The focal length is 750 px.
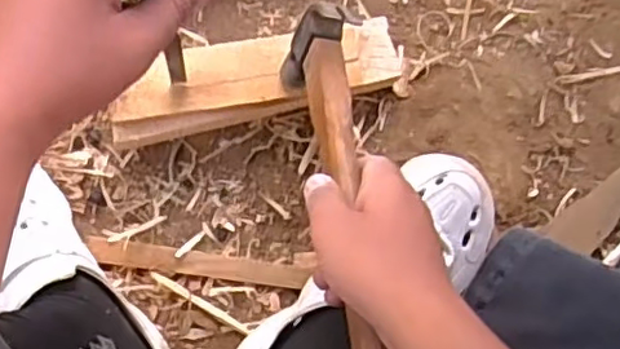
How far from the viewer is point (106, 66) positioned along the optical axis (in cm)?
34.8

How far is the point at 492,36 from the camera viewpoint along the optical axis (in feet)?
2.19

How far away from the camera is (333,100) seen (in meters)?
0.49

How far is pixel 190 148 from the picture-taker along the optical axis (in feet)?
1.98

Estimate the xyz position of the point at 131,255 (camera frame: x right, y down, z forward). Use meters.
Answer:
(-0.142, 0.065, 0.594)

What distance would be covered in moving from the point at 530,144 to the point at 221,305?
0.30 metres

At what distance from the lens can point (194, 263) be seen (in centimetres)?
60.7

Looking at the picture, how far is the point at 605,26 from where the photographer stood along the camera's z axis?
0.68m

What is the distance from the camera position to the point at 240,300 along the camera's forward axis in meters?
0.61

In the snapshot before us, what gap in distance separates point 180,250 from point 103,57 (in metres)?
0.28

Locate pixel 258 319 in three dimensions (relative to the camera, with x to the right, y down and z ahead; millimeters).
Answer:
(-42, 121, 615)

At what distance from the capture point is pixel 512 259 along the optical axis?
0.47 m

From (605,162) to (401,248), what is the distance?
1.180 ft

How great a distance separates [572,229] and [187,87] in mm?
353

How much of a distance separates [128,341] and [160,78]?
19.4 centimetres

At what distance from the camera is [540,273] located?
1.501ft

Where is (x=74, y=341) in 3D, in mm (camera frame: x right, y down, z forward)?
(-150, 107, 470)

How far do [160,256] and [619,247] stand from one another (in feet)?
1.31
